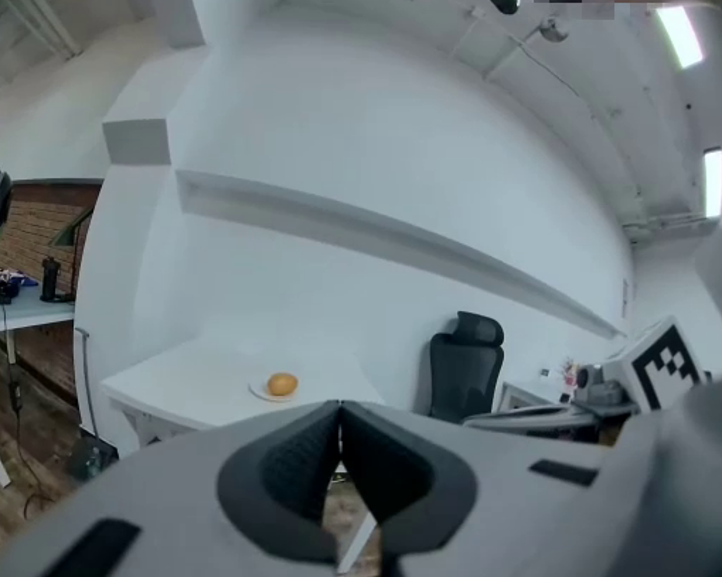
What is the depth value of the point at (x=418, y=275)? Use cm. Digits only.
112
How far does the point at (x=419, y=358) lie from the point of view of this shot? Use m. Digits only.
1.13
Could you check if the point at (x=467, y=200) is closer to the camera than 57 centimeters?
no
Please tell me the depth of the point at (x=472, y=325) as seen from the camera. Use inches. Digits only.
43
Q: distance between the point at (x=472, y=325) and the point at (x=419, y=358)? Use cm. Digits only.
33
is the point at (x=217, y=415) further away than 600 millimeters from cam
no
